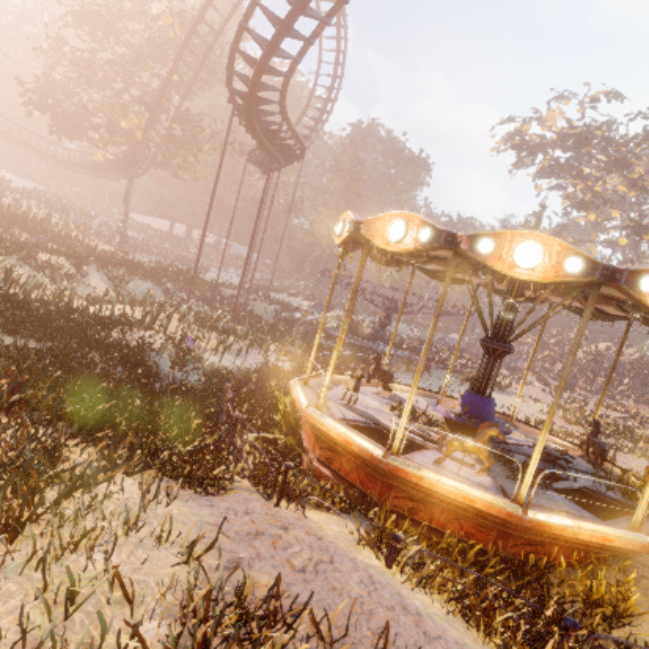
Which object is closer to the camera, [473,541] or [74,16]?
[473,541]

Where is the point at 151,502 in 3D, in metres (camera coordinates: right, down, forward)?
(-1.93, 1.98, 5.37)

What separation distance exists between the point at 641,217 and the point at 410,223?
54367 mm

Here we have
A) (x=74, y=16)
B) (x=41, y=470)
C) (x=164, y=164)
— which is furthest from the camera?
(x=164, y=164)

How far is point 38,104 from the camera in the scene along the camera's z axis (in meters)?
33.8

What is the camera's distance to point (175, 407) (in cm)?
1150

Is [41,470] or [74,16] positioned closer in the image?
[41,470]

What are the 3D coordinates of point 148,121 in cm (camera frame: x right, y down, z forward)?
(-1221, -1385, 3395)

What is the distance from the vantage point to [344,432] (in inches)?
340

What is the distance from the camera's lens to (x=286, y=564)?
5.24 meters

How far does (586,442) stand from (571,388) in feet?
113

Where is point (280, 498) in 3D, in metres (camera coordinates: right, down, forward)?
(-0.71, 2.70, 7.64)

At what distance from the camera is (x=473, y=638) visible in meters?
5.63

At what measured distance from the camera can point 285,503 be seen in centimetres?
820

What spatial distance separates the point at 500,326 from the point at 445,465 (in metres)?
3.62

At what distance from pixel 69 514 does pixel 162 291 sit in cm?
2540

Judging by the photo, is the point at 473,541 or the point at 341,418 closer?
the point at 473,541

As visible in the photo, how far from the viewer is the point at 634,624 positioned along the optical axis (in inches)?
278

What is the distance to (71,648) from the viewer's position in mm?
2978

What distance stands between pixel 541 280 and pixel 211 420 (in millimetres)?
7909

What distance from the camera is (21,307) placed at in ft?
45.8

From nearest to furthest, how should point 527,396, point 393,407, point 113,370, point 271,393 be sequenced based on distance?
point 113,370 < point 393,407 < point 271,393 < point 527,396

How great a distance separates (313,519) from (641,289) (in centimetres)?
545
